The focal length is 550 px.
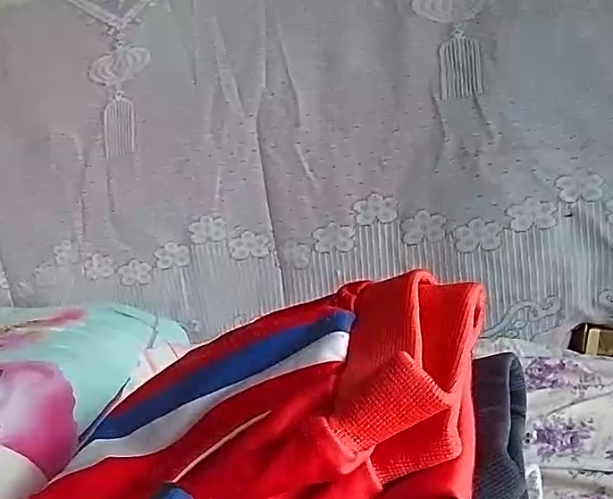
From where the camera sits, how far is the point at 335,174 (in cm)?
64.7

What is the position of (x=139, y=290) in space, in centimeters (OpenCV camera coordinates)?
(-23.1, 4.9, 73.4)

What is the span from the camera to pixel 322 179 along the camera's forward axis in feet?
2.142

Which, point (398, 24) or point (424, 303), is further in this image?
point (398, 24)

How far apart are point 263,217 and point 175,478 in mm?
476

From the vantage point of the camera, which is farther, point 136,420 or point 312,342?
point 136,420

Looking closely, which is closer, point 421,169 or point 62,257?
point 421,169

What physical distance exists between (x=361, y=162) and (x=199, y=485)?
48.3 cm

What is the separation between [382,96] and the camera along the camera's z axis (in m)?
0.626

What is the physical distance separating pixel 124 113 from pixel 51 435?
44.2cm

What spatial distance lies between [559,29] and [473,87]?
12.7 cm

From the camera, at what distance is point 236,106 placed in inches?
26.98

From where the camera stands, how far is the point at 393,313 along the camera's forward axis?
0.792 ft

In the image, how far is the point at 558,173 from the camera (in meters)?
0.540

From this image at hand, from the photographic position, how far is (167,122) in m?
0.706

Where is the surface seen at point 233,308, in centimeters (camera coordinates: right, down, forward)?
(-9.5, 7.3, 70.8)

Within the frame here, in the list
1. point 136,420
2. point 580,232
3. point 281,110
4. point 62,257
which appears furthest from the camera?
point 62,257

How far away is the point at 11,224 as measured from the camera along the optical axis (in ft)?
2.542

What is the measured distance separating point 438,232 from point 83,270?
497 millimetres

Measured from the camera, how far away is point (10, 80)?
750 millimetres

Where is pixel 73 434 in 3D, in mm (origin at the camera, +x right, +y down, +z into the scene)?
(-230, 163, 473)

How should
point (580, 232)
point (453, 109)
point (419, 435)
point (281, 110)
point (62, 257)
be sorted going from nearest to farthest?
point (419, 435), point (580, 232), point (453, 109), point (281, 110), point (62, 257)

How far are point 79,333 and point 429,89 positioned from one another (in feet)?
1.587
